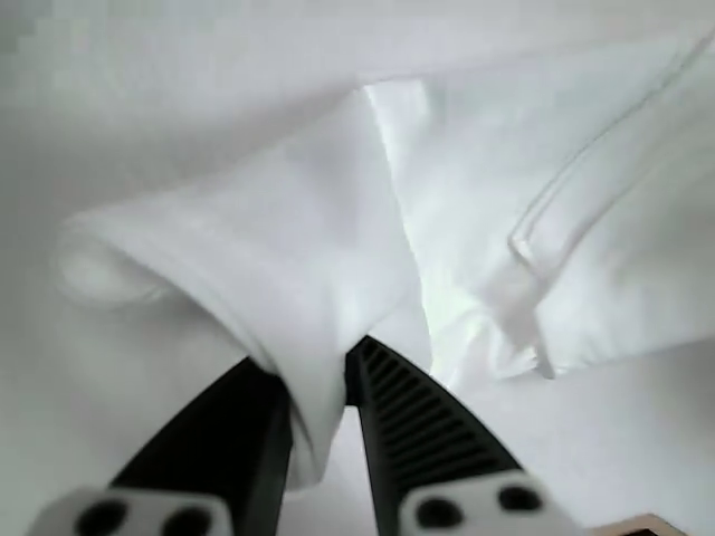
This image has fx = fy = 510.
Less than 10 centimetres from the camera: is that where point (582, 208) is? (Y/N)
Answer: N
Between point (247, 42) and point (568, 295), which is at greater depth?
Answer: Point (568, 295) is the more distant one.
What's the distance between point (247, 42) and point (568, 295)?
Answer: Around 16.1 centimetres.
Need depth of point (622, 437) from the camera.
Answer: I'd say 24.5 centimetres.
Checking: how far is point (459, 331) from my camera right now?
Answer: Depth: 22.1 centimetres.
